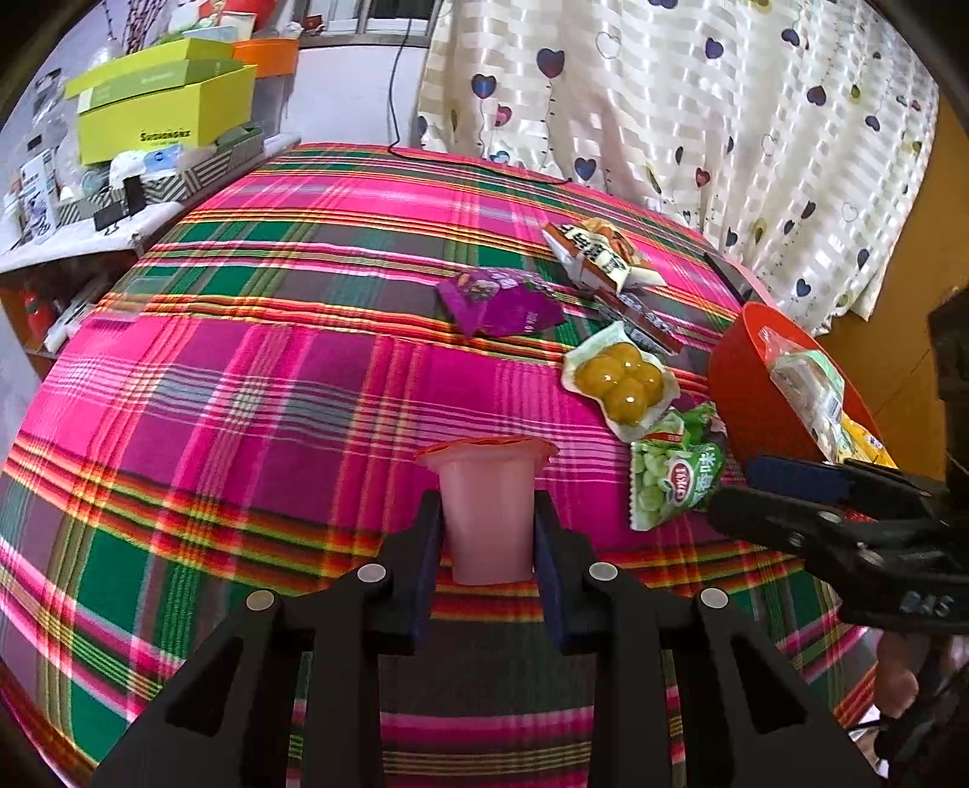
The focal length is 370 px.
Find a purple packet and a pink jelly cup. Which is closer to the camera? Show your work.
Purple packet: pixel (496, 302), depth ≈ 19.5 cm
Pink jelly cup: pixel (486, 474), depth ≈ 10.3 cm
Comparison: 10.3 < 19.5
Closer: pink jelly cup
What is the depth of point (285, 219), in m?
0.263
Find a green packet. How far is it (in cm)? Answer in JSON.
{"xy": [677, 464], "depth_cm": 15.2}
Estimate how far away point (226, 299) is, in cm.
18.8
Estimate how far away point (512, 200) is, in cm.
39.5
